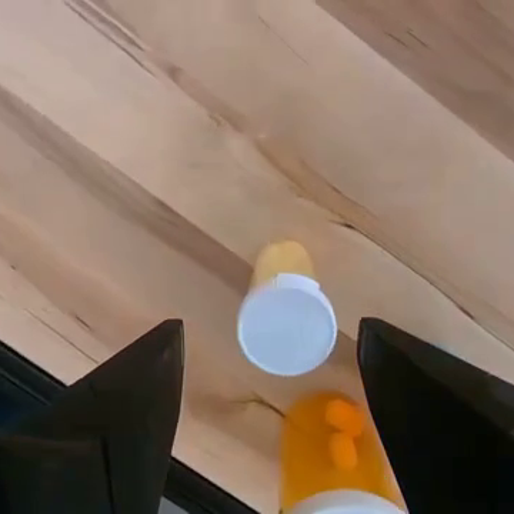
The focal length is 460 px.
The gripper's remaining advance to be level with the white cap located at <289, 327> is 13 millimeters.
